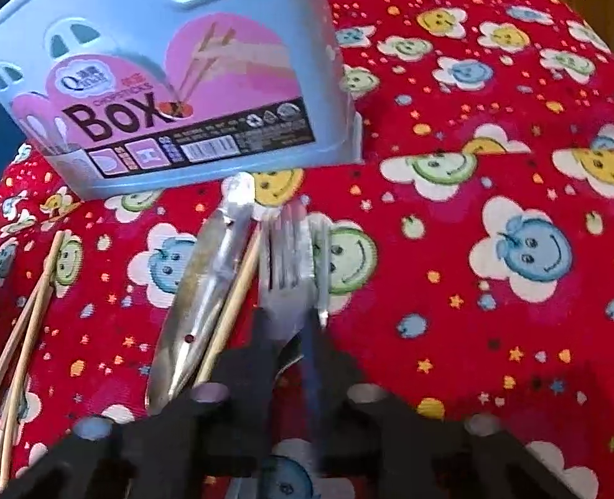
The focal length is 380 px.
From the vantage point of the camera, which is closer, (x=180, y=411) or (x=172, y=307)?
(x=180, y=411)

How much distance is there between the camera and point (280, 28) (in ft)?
0.389

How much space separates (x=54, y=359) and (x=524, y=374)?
19.7 centimetres

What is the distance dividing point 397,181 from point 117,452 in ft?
0.432

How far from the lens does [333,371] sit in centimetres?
9.1

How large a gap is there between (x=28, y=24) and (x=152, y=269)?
12.7 centimetres

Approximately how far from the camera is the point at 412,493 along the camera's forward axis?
5.4 cm

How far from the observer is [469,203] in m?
0.134

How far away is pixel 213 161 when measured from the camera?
0.172m

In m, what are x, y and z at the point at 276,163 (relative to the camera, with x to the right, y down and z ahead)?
(-0.014, -0.039, 0.172)

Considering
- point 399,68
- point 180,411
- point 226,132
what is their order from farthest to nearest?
1. point 399,68
2. point 226,132
3. point 180,411

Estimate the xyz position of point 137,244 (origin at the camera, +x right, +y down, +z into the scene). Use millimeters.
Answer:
(-82, -2, 172)

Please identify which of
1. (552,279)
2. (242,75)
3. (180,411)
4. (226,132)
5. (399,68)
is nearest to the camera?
(180,411)

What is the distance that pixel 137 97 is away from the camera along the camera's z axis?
14.1cm

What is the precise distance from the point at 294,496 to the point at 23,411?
14.1cm

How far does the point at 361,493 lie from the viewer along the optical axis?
95mm

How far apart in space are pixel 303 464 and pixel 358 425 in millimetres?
44

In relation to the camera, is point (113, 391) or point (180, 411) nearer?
point (180, 411)

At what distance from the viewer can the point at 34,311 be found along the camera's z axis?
0.165 m

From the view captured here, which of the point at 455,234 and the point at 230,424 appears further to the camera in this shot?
the point at 455,234

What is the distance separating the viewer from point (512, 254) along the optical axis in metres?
0.122

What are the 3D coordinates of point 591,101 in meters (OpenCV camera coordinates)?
(0.162, -0.079, 0.158)

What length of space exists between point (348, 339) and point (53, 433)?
0.137 metres
